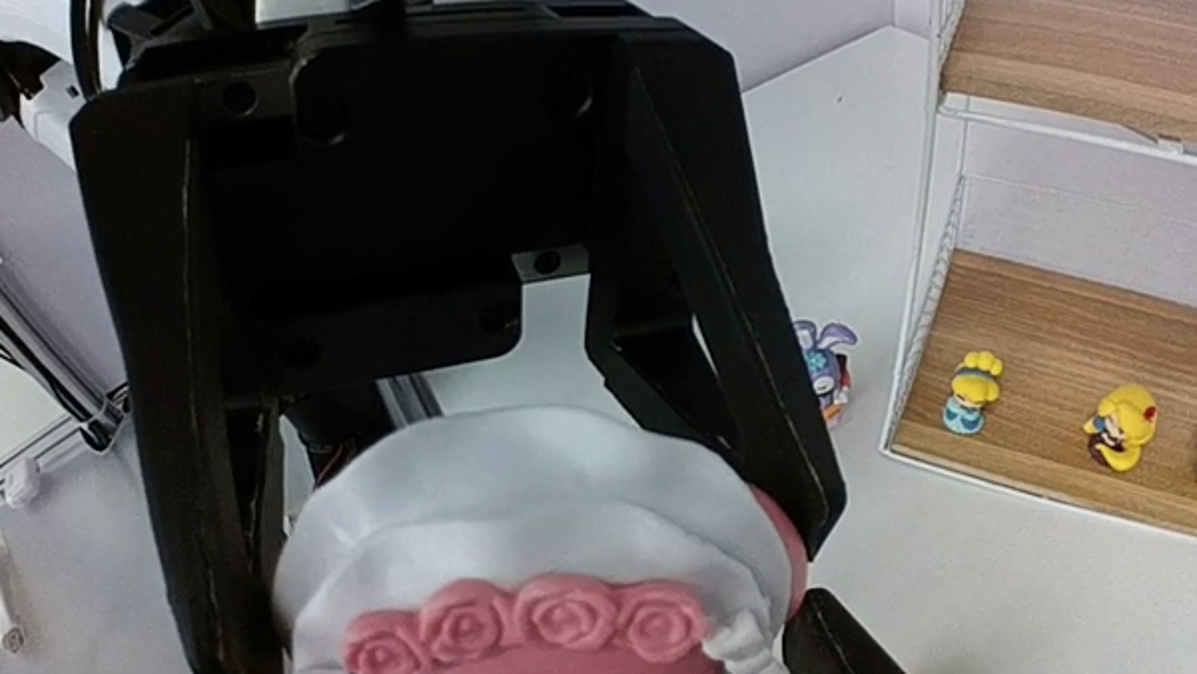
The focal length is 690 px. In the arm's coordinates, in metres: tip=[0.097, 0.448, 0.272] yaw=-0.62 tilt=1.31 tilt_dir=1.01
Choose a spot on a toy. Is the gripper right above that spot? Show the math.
Toy: pixel (541, 591)
Going straight down, the gripper lands at: (599, 631)
Gap right in the picture ≈ 0.007 m (measured parallel to the ground, though from here the point appears left of the landing spot)
Gap up in the picture ≈ -0.015 m (measured parallel to the ground, though from here the point appears above the landing spot)
Picture right, in the arm's axes = (cos(yaw), sin(yaw)) = (cos(-0.62), sin(-0.62)) = (0.814, -0.581)
Picture up, in the arm's axes = (-sin(yaw), cos(yaw)) = (0.581, 0.814)
Move = gap right × picture right + gap up × picture up = 0.007 × (0.814, -0.581) + (-0.015) × (0.581, 0.814) = (-0.003, -0.016) m
Goal = tip + move = (0.097, 0.448) + (-0.003, -0.016) = (0.094, 0.432) m
Length of the move = √((-0.003)² + (-0.016)²) = 0.016 m
Lined up (within 0.02 m)? 0.016 < 0.02, so yes
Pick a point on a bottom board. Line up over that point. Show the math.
Bottom board: pixel (1058, 330)
Going straight down, the gripper lands at: (599, 631)
Gap right in the picture ≈ 0.270 m
Gap up in the picture ≈ 0.242 m
Picture right, in the arm's axes = (cos(yaw), sin(yaw)) = (cos(-0.62), sin(-0.62)) = (0.814, -0.581)
Picture up, in the arm's axes = (-sin(yaw), cos(yaw)) = (0.581, 0.814)
Move = gap right × picture right + gap up × picture up = 0.270 × (0.814, -0.581) + 0.242 × (0.581, 0.814) = (0.360, 0.040) m
Goal = tip + move = (0.097, 0.448) + (0.360, 0.040) = (0.457, 0.488) m
Length of the move = √(0.360² + 0.040²) = 0.362 m
Lined up before the move (within 0.02 m)? 0.362 ≥ 0.02, so no
